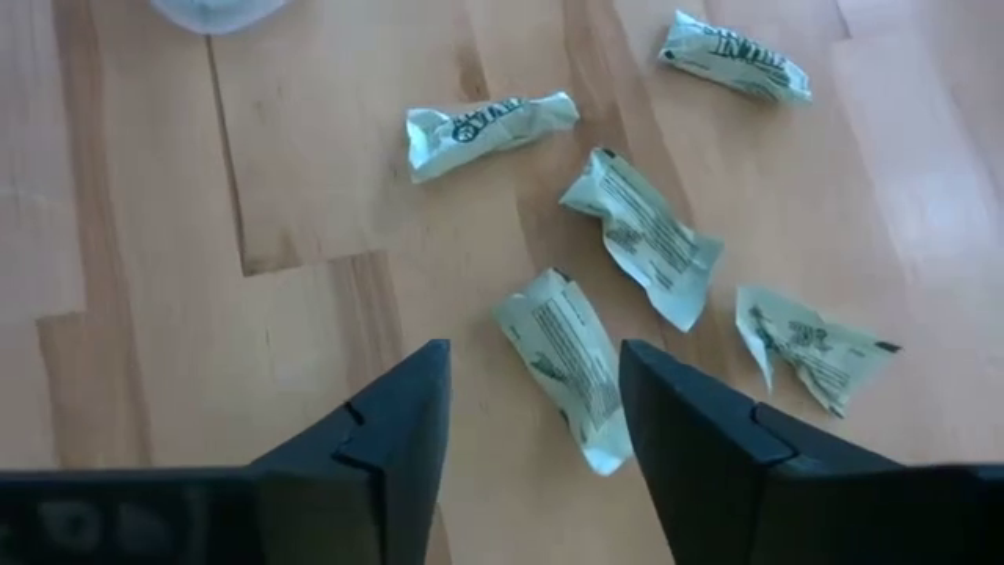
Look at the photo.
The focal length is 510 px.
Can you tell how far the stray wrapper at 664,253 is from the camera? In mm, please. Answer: about 166 mm
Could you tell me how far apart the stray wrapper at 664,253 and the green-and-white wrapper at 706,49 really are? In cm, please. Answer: about 7.4 cm
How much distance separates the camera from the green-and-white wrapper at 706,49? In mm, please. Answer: about 176 mm
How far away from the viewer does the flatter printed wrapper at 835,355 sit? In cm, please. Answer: about 16.2 cm
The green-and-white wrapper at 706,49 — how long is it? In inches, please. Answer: about 2.1 in
